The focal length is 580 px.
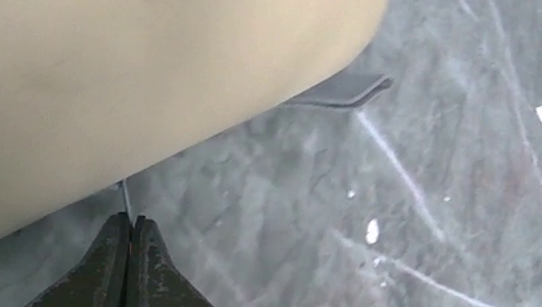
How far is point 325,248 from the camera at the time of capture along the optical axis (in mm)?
202

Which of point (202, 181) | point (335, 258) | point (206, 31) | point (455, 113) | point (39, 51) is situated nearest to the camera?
point (39, 51)

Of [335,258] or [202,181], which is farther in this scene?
[335,258]

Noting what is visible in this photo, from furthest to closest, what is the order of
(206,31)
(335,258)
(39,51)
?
(335,258)
(206,31)
(39,51)

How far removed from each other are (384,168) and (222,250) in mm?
72

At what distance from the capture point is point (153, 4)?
0.11m

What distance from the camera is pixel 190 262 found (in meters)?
0.17

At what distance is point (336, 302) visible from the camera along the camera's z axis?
0.657ft

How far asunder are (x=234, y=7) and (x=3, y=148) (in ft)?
0.18

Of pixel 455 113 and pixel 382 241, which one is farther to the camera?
pixel 455 113

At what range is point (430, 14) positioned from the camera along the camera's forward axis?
0.25 metres

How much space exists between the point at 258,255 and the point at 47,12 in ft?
0.37

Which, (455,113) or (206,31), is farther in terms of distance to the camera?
(455,113)

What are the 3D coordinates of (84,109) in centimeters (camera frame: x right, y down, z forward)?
(-3.7, -0.9, 11.0)

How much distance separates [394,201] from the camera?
0.22m

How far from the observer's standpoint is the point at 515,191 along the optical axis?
253 mm

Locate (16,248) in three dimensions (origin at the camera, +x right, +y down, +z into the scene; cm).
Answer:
(-7.0, 2.6, 14.9)

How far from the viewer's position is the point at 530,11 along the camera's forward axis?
0.28 meters

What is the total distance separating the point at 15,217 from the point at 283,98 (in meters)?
0.07

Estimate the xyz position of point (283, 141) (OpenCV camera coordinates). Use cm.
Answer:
(0.3, -0.4, 20.0)

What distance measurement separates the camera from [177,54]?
119mm

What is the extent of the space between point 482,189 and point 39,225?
0.561ft

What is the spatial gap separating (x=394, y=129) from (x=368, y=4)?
0.284 ft
